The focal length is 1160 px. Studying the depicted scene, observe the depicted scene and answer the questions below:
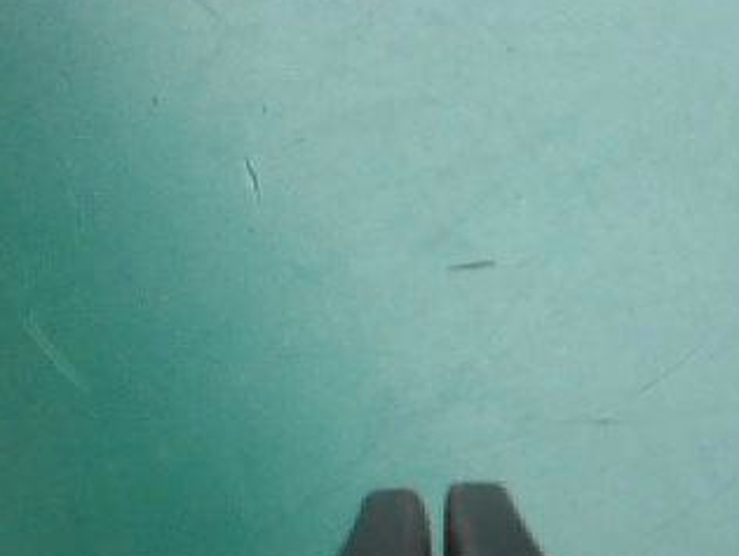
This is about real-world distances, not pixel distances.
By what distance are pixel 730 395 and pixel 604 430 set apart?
2.6 cm

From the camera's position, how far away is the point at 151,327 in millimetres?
242

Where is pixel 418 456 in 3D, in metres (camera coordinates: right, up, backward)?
(0.010, -0.035, -0.228)

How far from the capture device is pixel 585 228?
242 mm

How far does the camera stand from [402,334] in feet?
0.778

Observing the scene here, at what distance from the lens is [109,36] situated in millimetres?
268

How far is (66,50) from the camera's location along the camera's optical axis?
26.8 centimetres

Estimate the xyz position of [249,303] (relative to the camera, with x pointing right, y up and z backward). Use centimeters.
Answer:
(-2.5, -0.5, -24.2)

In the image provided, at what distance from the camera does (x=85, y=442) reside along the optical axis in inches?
9.23

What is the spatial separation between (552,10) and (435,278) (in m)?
0.070

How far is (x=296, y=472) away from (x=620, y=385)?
66 mm

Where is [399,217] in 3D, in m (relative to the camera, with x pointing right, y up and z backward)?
(0.007, 0.013, -0.246)

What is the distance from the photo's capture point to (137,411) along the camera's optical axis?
236 mm

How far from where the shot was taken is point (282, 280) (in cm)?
24.3

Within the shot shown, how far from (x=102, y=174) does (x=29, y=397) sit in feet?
0.166

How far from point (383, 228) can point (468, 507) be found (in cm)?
14.0

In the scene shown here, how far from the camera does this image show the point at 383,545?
0.102m

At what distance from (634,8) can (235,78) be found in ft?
0.300
